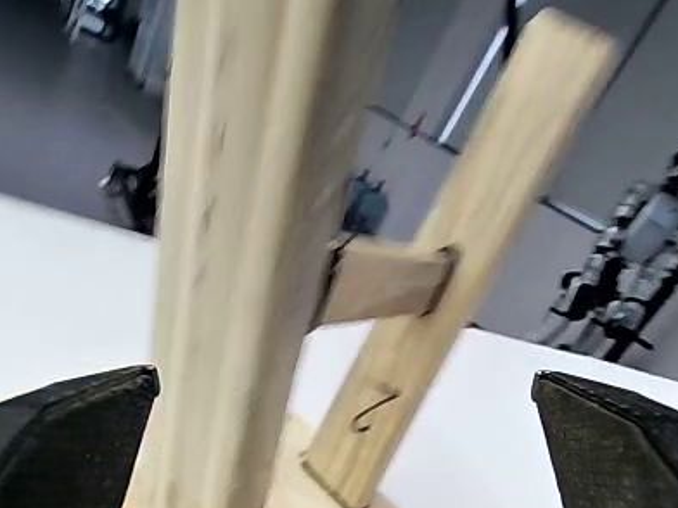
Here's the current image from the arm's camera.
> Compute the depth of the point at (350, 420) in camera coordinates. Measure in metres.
It's 0.249m away.
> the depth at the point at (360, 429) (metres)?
Close to 0.245m.
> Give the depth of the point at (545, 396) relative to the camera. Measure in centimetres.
Its depth is about 9.2cm.
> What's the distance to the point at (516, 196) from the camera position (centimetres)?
The camera is 20.1cm from the point at (516, 196).
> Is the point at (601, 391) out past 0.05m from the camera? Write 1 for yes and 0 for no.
1
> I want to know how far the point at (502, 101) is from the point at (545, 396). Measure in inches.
Around 5.6in, point to point.
